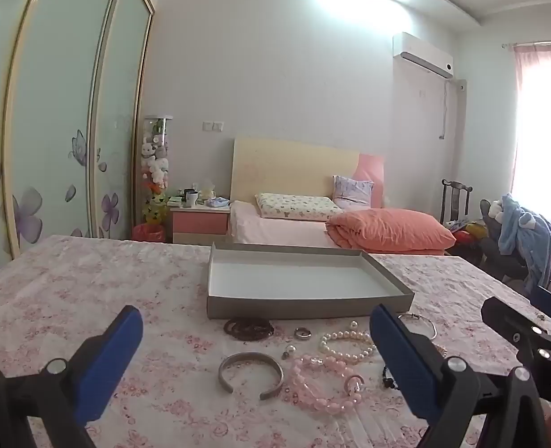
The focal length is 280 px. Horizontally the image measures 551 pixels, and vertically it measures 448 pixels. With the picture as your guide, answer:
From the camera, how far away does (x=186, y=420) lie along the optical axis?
0.609ft

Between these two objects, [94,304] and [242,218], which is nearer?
[94,304]

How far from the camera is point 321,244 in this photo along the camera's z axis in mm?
1646

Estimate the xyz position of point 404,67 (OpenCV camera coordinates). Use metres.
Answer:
(1.458, -1.733, 2.443)

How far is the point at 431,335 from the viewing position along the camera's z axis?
345 mm

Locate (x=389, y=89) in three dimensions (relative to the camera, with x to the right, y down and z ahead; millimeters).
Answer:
(1224, -1422, 2481)

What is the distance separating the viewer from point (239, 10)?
1988 mm

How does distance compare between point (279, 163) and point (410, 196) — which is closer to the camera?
point (279, 163)

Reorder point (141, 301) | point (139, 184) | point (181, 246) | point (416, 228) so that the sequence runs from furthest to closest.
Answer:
1. point (139, 184)
2. point (416, 228)
3. point (181, 246)
4. point (141, 301)

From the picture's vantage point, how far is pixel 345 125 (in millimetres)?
2496

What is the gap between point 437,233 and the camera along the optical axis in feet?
4.68

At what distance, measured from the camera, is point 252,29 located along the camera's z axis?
207.5 cm

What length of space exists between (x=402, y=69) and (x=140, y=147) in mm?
2798

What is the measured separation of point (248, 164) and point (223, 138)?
323mm

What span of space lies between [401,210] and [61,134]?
196.8 centimetres

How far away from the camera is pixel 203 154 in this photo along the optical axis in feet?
7.57

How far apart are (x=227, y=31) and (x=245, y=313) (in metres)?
2.55

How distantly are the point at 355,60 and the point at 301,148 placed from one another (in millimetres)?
1130

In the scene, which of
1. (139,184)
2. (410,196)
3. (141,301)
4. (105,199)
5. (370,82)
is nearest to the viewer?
(141,301)

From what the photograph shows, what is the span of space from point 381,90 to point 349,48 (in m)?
0.55

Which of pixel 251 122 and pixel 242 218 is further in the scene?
pixel 251 122

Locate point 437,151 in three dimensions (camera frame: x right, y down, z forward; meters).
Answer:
(1.947, -0.868, 2.800)

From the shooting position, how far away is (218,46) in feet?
6.77
